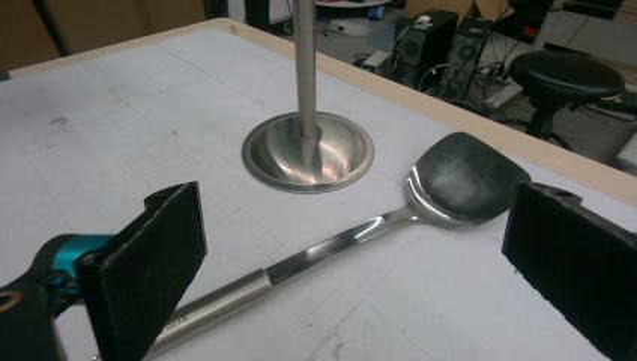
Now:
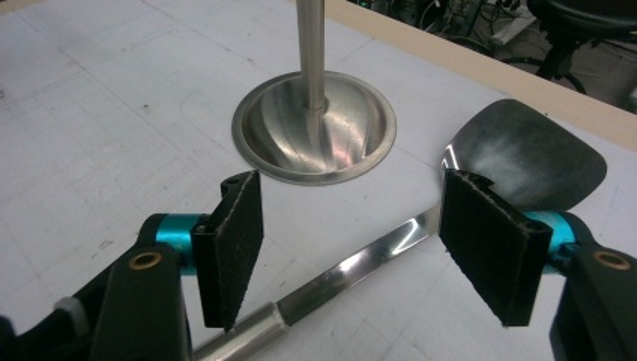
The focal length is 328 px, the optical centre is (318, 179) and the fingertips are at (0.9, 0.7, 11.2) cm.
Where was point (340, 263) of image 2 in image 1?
[316, 244]
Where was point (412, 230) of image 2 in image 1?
[375, 223]
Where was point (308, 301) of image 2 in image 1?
[289, 269]
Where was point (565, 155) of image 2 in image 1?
[502, 173]
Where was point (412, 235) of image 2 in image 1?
[375, 226]
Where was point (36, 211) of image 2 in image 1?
[84, 203]
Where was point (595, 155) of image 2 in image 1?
[523, 173]
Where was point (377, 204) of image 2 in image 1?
[353, 209]
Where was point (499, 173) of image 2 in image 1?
[452, 188]
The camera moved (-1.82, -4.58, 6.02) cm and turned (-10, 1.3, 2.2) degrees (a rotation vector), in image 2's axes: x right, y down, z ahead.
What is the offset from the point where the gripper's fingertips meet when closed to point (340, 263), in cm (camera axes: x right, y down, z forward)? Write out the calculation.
In image 1: (316, 244)
Lens distortion: small
Without the rotation = (316, 244) rotated by (10, -1.3, -2.2) degrees = (310, 186)
Disparity in y = 186 − 263 = -77 px
Pixels from centre = 186 − 179 = 7 px
Depth = (focal length × move down − pixels from centre × move ahead) / disparity = (328 × (-4.58) − 7 × 6.02) / (-77) = (-1502.24 − 42.14) / (-77) = -1544.38 / (-77) = 20.1 cm
Right of the camera = (x − centre x) × depth / focal length = (340 − 318) × 20.1 / 328 = 1.3 cm
Down from the camera = (y − centre y) × depth / focal length = (263 − 179) × 20.1 / 328 = 5.1 cm
From the fingertips = (right, down, depth) − fingertips = (1.3, 5.1, 20.1) − (0.9, 0.7, 11.2) = (0.4, 4.4, 8.9) cm
Between the fingers? no
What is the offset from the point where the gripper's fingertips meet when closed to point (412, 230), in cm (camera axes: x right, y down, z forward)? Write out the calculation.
In image 1: (375, 223)
Lens distortion: small
Without the rotation = (375, 223) rotated by (10, -1.3, -2.2) degrees = (367, 163)
Disparity in y = 163 − 230 = -67 px
Pixels from centre = 163 − 179 = -16 px
Depth = (focal length × move down − pixels from centre × move ahead) / disparity = (328 × (-4.58) − (-16) × 6.02) / (-67) = (-1502.24 − (-96.32)) / (-67) = -1405.92 / (-67) = 21.0 cm
Right of the camera = (x − centre x) × depth / focal length = (412 − 318) × 21.0 / 328 = 6.0 cm
Down from the camera = (y − centre y) × depth / focal length = (230 − 179) × 21.0 / 328 = 3.3 cm
From the fingertips = (right, down, depth) − fingertips = (6.0, 3.3, 21.0) − (0.9, 0.7, 11.2) = (5.1, 2.6, 9.8) cm
Between the fingers? no
